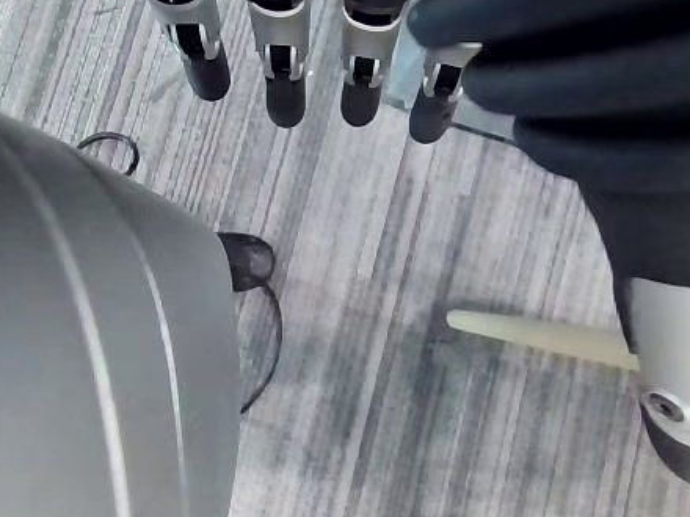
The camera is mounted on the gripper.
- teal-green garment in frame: no
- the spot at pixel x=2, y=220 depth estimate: 7.6 cm
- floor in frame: yes
